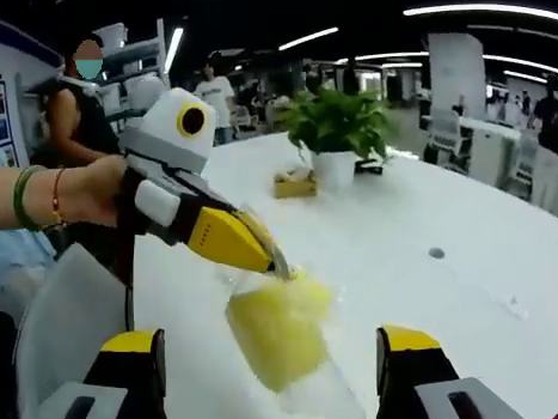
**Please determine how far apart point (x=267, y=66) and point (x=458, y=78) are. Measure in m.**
4.21 metres

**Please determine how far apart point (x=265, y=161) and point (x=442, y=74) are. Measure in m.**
5.13 metres

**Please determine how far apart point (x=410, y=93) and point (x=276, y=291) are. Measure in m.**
5.83 metres

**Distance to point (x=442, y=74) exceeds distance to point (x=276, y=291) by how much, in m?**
3.80 metres

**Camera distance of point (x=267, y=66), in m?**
5.08 metres

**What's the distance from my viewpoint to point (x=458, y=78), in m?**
3.71 metres

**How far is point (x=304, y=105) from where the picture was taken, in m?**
0.75 metres

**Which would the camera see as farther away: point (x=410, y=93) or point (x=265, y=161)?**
point (x=410, y=93)

